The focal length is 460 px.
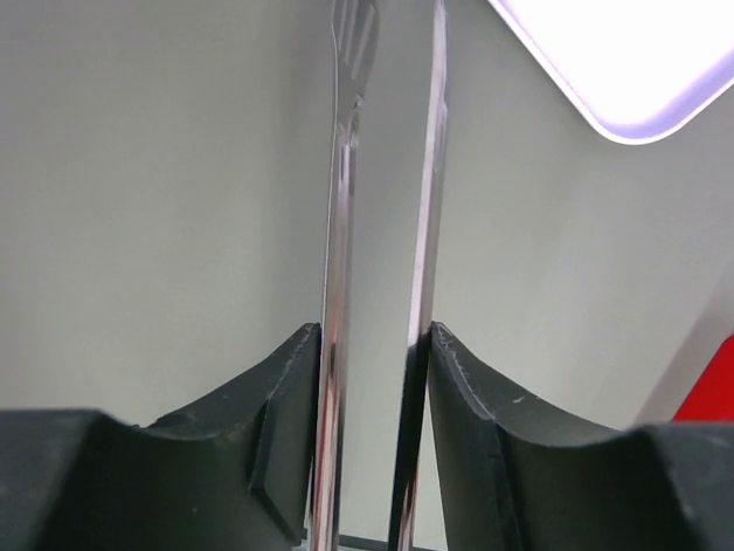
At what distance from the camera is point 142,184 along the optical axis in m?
0.27

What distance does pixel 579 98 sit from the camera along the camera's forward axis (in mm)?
244

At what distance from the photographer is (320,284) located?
0.30m

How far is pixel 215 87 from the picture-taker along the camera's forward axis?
25.2cm

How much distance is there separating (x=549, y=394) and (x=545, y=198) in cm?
14.4

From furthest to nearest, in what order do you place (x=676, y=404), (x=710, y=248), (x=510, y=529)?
1. (x=676, y=404)
2. (x=710, y=248)
3. (x=510, y=529)

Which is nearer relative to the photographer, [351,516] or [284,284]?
[284,284]

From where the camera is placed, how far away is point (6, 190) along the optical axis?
0.28 meters

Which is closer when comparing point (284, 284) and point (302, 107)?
point (302, 107)

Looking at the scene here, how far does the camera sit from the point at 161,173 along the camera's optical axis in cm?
27.2

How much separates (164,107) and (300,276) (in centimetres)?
12.6

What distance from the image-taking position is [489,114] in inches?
9.95

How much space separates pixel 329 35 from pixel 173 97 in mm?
94

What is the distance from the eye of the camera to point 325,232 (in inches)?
11.11

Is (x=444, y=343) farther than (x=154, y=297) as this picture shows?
No

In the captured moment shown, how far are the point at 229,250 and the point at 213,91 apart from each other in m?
0.09

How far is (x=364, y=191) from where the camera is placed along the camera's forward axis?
0.891ft

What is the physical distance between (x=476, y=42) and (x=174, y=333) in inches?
10.32

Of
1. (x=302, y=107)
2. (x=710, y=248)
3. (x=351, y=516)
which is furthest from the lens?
(x=351, y=516)

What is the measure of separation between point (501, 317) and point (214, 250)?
0.628ft

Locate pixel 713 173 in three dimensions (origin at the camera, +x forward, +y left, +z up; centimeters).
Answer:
(26.2, -20.2, 5.9)

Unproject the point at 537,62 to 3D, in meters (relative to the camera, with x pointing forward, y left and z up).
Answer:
(0.242, -0.091, 0.114)

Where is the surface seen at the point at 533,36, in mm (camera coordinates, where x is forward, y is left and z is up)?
(235, -87, 125)
